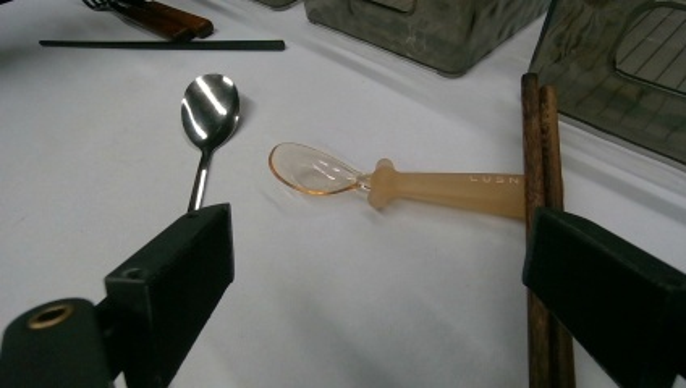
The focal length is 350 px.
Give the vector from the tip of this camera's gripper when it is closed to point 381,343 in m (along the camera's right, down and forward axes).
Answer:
(0.005, 0.047, 0.014)

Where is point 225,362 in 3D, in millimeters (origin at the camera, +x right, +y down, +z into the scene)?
(-43, 62, 128)

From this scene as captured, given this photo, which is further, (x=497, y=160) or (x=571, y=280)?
(x=497, y=160)

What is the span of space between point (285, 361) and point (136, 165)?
0.484 feet

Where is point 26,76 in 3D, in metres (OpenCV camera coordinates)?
(-0.261, -0.097, 0.289)

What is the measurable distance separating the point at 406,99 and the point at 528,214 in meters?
0.107

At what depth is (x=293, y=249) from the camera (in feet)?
0.509

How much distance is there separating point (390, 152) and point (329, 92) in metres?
0.068

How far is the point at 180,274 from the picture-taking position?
0.065 metres

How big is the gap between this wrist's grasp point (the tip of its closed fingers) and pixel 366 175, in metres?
0.065

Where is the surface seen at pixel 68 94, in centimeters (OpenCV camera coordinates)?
(-20.8, -7.5, 26.4)

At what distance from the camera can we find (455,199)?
0.153 meters

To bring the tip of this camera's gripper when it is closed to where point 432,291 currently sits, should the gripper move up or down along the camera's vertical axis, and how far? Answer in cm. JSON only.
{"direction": "down", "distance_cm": 3.1}

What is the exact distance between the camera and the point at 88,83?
271mm

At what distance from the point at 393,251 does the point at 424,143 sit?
0.067 metres

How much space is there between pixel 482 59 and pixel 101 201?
244 mm

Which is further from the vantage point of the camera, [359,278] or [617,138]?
[617,138]

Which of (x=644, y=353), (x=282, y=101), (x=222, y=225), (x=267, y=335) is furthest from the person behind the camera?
(x=282, y=101)

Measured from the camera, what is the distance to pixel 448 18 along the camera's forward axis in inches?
7.71

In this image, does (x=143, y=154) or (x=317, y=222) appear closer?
(x=317, y=222)

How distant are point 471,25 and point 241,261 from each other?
6.91 inches

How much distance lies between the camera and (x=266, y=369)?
125 mm

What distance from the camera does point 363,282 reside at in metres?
0.142

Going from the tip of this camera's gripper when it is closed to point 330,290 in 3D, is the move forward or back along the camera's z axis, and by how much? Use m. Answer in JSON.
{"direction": "forward", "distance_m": 0.029}

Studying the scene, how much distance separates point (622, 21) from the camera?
0.143 meters

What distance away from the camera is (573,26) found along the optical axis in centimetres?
15.7

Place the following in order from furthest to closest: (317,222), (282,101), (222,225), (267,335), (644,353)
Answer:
(282,101) > (317,222) > (267,335) > (222,225) > (644,353)
